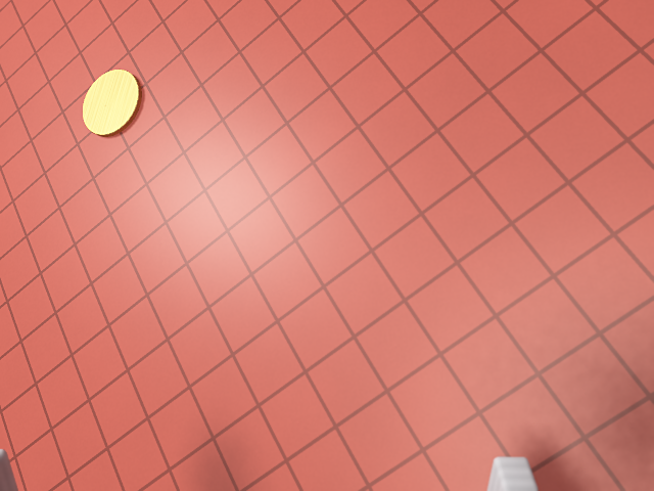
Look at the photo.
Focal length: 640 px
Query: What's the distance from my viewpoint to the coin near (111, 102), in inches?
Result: 8.7 in
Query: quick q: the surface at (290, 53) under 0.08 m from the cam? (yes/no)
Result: No
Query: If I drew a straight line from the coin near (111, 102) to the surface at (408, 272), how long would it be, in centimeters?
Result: 12.3 cm
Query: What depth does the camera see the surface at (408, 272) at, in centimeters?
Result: 16.7 cm
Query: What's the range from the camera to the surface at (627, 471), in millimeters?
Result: 137 mm
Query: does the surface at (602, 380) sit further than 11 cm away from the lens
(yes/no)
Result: Yes
